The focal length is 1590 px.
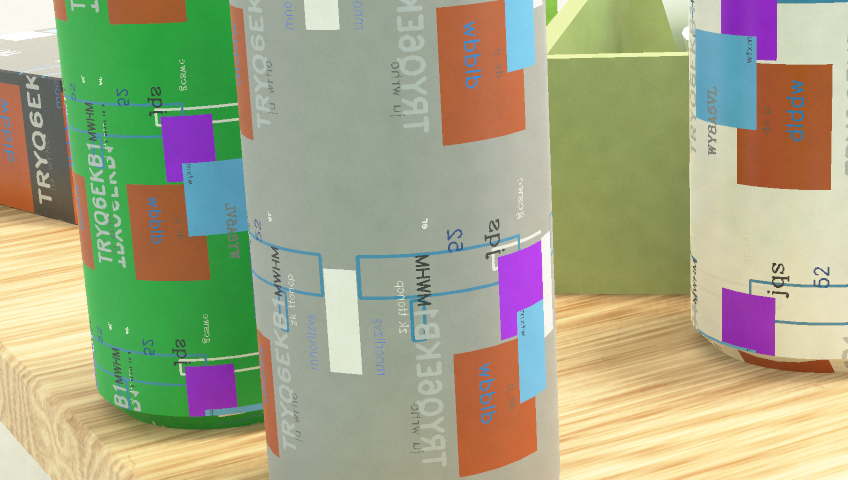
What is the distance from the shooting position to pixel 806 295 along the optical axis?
0.41 metres

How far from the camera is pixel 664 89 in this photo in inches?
18.93

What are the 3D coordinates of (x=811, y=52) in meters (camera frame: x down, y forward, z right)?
(-0.047, 0.398, 0.097)

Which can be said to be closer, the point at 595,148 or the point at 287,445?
the point at 287,445

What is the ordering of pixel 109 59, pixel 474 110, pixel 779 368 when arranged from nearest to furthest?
pixel 474 110 → pixel 109 59 → pixel 779 368

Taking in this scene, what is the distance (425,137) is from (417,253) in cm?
2.3

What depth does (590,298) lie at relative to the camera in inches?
19.70

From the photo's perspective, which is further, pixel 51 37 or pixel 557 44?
pixel 51 37

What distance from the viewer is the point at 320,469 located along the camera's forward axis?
0.33 meters

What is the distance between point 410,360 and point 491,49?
2.53 inches

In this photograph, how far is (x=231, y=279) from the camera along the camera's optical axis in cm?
39.4

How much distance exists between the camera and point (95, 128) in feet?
1.28

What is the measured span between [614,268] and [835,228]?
0.10m

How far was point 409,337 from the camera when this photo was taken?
1.048 ft

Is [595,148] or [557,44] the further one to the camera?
[557,44]

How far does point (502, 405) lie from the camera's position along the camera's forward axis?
0.33m

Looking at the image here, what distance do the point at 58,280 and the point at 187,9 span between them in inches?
7.97

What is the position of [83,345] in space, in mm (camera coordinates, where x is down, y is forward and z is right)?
(32, 481, -103)

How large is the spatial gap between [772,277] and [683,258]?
0.253 feet

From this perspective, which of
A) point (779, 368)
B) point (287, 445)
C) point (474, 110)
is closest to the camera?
point (474, 110)

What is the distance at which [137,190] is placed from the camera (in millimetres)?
389

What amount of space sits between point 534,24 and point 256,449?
13.6 centimetres

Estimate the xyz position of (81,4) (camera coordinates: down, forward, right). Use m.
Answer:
(-0.057, 0.383, -0.083)
